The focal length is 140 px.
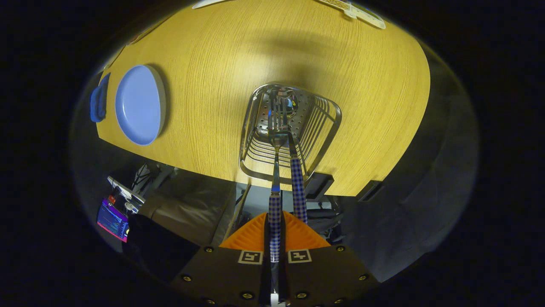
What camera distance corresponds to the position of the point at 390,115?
18.7 cm

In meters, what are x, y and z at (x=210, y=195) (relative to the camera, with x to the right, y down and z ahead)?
(-0.241, 0.153, 0.459)

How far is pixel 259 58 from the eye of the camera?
15.0 cm

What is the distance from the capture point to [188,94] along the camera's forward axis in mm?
182

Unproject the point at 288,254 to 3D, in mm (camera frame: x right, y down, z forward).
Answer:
(8, 64, 64)

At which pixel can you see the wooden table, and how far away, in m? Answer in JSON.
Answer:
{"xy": [213, 64], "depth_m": 0.152}

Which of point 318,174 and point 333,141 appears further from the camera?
point 318,174

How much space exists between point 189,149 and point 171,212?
9.83 inches

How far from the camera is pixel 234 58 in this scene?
0.148 meters

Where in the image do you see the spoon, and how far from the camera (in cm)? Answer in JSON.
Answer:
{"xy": [298, 187], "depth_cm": 13.5}

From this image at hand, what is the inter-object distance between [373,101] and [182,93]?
1.092 ft

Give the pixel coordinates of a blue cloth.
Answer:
[98,100]

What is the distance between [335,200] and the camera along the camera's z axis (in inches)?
36.28

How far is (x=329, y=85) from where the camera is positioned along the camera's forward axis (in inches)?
6.76

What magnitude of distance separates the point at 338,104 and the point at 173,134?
1.044 ft

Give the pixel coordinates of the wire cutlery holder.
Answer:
(328,128)

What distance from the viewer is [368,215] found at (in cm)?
49.3

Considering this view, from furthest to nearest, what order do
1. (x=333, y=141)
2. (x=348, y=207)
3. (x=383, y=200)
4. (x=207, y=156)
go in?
(x=348, y=207) → (x=383, y=200) → (x=207, y=156) → (x=333, y=141)

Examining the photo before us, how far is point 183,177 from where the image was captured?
19.50 inches

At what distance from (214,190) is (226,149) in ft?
1.072

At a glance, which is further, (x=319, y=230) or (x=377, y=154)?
(x=319, y=230)
